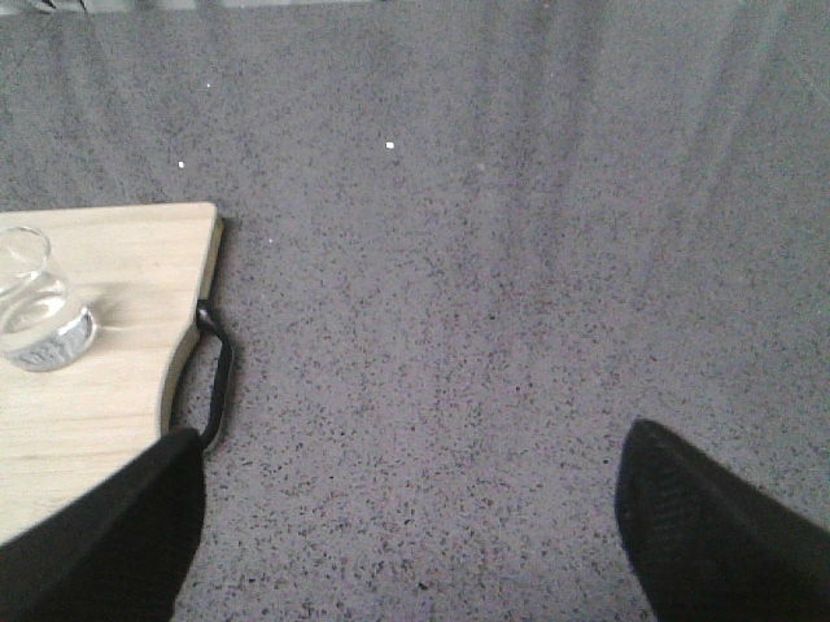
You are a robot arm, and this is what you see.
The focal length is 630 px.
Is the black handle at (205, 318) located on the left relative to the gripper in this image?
yes
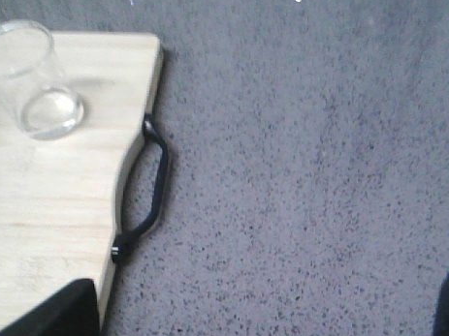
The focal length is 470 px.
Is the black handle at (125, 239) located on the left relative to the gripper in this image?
yes
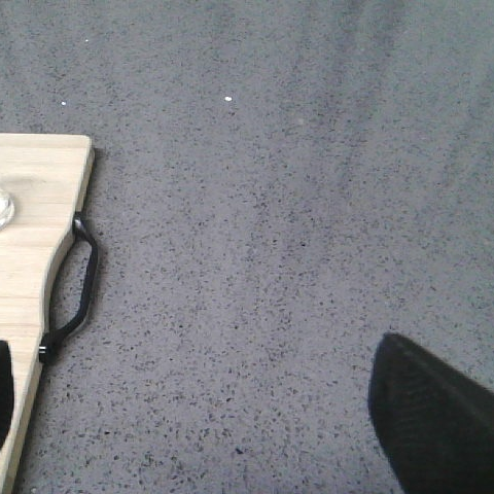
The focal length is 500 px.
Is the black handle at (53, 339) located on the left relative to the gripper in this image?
yes
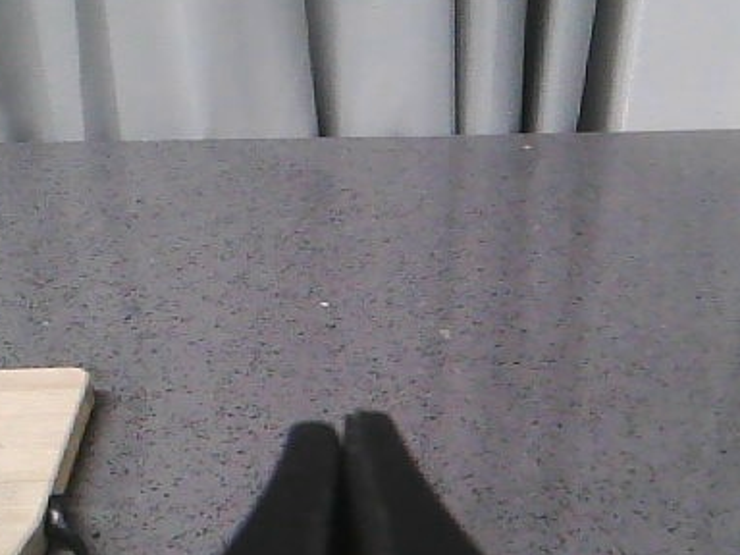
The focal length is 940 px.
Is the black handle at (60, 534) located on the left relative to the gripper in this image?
yes
